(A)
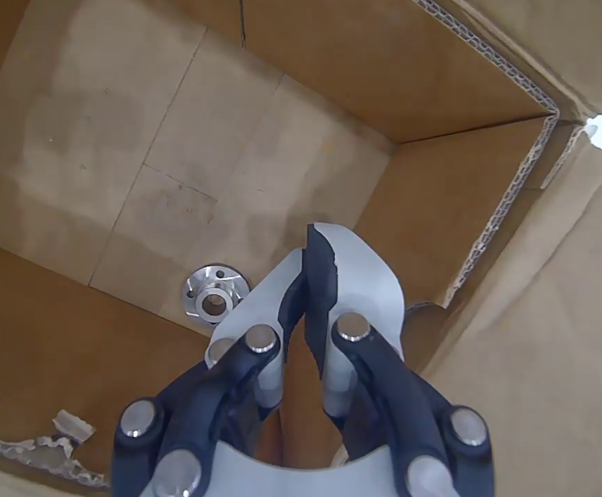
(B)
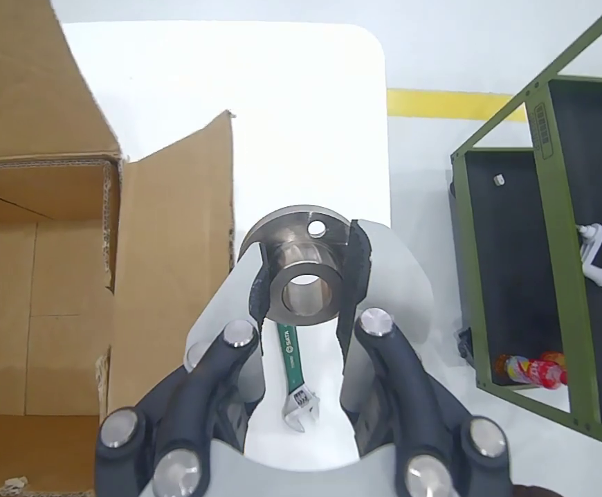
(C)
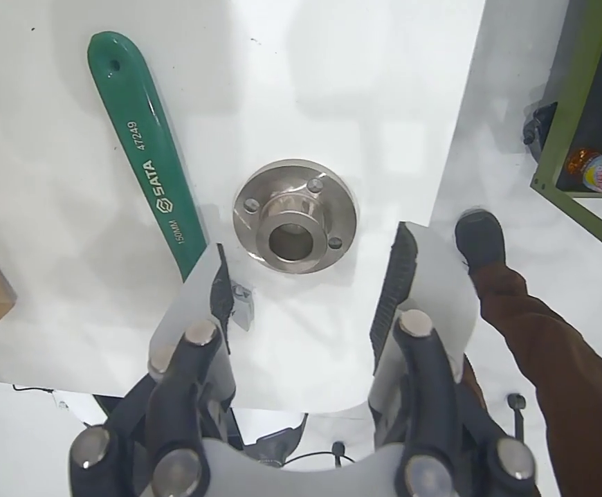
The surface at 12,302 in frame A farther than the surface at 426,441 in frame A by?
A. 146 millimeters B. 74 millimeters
A
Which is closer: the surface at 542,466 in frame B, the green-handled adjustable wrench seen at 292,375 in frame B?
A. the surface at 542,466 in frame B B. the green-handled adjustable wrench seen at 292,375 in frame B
B
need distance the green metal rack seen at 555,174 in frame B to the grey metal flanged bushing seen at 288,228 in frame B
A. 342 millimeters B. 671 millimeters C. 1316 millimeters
B
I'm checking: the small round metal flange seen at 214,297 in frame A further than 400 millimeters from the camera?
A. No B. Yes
A
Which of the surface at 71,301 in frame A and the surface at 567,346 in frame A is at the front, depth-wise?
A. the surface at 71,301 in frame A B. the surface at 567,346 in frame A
B
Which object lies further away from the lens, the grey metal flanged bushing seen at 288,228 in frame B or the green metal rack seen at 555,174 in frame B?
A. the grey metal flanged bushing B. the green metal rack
B
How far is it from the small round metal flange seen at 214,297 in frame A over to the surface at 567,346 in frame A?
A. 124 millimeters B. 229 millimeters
B
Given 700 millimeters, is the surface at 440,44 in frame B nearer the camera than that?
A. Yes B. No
B
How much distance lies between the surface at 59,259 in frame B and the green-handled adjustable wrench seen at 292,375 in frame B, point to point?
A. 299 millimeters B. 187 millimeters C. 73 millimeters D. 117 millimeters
A
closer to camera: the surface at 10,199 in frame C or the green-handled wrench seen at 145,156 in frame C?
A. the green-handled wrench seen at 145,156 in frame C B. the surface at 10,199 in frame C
A
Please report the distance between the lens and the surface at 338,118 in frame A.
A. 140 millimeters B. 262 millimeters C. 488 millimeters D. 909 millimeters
B
